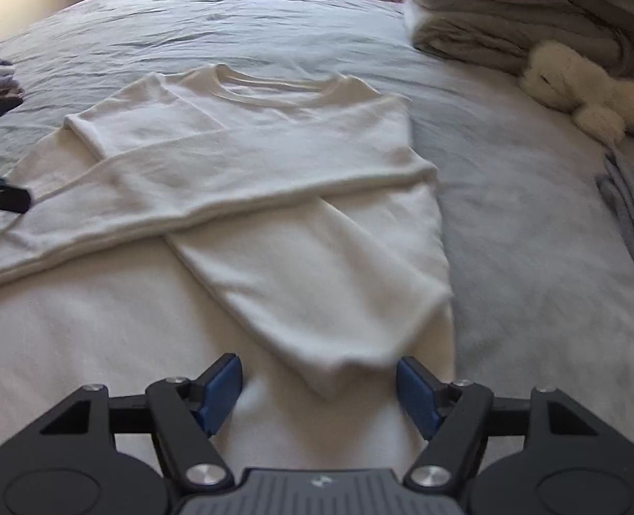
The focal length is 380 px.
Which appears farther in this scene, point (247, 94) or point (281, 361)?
point (247, 94)

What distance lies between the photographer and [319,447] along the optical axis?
0.133 m

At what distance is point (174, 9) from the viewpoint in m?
0.915

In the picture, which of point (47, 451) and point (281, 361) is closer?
point (47, 451)

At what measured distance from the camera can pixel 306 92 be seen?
38.9 cm

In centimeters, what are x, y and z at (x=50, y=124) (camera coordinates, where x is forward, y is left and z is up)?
(32.8, 29.1, 14.9)

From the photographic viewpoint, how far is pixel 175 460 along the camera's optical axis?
0.194 ft

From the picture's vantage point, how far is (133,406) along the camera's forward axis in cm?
7.9

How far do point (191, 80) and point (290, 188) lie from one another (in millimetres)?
254

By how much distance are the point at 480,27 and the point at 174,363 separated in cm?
72.1

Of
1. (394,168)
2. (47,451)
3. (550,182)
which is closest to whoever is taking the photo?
(47,451)

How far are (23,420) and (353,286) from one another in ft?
0.552

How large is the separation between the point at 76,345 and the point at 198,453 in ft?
0.414

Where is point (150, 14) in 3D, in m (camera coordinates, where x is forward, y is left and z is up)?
(0.857, 0.473, 0.696)

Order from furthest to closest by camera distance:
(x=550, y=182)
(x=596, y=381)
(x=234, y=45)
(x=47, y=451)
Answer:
(x=234, y=45) > (x=550, y=182) > (x=596, y=381) > (x=47, y=451)

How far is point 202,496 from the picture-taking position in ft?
0.164

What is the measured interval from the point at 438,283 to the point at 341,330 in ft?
0.172

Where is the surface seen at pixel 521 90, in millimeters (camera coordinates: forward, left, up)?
(505, -323, 268)

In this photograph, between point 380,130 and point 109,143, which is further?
point 380,130

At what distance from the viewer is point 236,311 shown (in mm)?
169

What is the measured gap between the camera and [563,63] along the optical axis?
42.4 centimetres

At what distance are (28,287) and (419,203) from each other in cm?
24.4

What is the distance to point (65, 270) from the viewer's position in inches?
7.14
